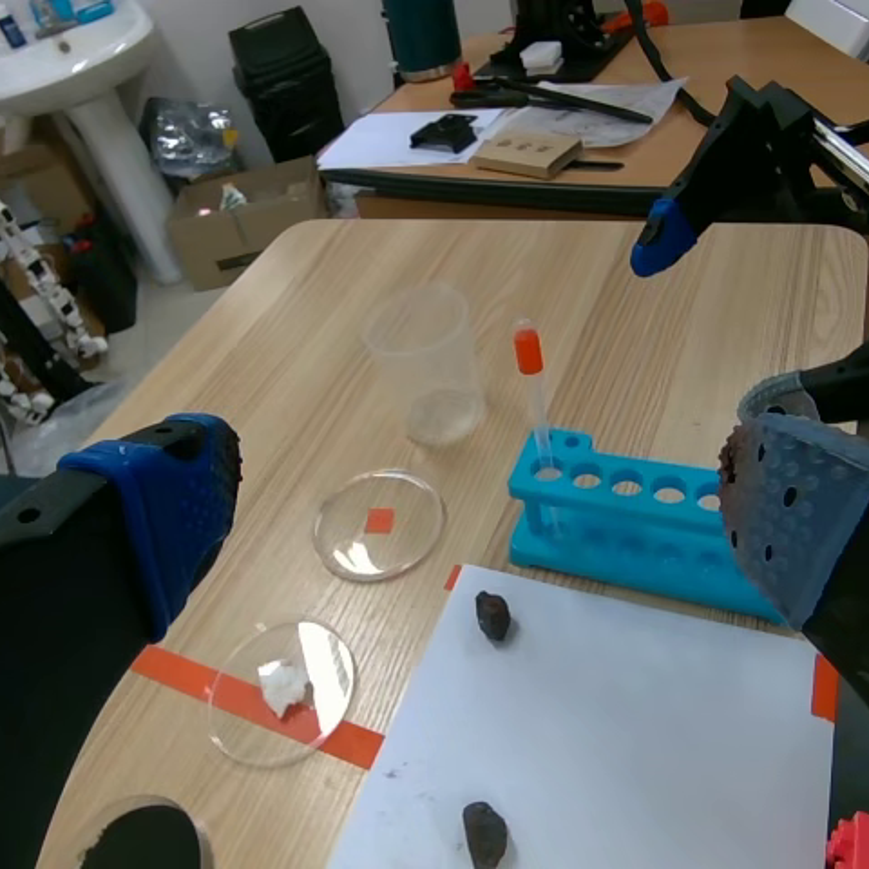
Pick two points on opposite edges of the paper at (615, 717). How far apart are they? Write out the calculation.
True span ≈ 21.2 cm
Edge pixels: (395, 717), (817, 717)
Span in pixels = 817 - 395 = 422 px
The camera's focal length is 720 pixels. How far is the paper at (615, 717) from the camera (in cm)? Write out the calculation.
Depth = focal length × true span / span in pixels = 720 × 21.2 / 422 = 36.2 cm
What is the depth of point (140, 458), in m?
0.095
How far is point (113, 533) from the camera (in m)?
0.091
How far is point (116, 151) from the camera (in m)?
2.124
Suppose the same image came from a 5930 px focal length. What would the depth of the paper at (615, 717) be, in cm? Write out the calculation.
Depth = focal length × true span / span in pixels = 5930 × 21.2 / 422 = 297.9 cm
